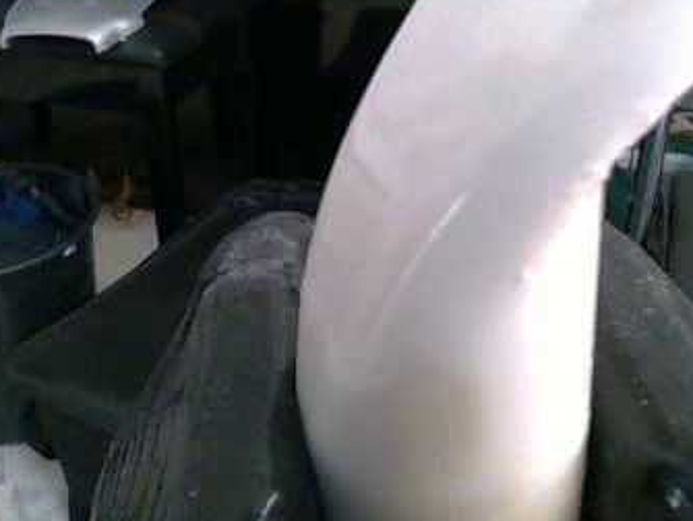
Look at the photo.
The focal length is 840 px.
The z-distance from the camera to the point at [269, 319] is 0.070 m.
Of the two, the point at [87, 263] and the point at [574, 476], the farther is the point at [87, 263].
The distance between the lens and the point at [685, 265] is 0.694 m.
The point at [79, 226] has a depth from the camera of 0.922 m.
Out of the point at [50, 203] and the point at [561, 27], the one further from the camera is the point at [50, 203].
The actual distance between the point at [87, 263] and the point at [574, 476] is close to 0.940 m.
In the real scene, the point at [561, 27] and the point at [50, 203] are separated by 0.970 m, point to point.
